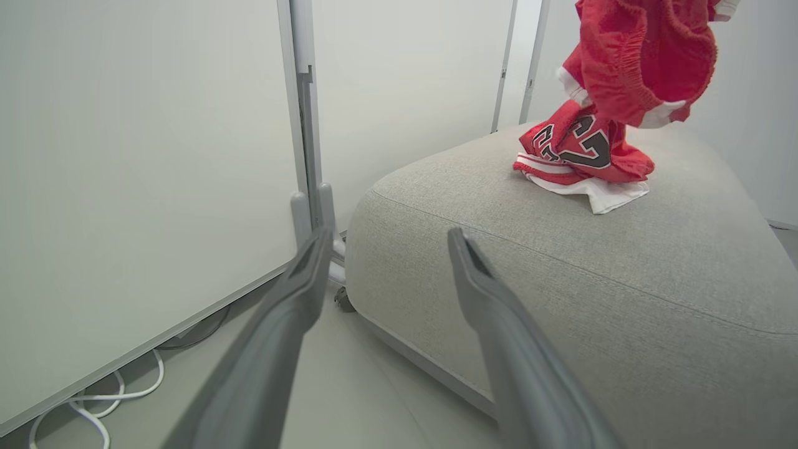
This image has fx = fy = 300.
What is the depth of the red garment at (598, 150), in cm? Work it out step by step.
Actual size ≈ 16.5 cm
Opposite edges: (526, 132), (653, 164)
Size in pixels = sqrt((653 - 526)^2 + (164 - 132)^2) = 131 px
Distance = focal length * actual size / size in pixels = 300 * 16.5 / 131 = 37.8 cm
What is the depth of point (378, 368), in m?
0.572
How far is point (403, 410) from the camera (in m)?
0.502
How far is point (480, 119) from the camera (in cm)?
133.2
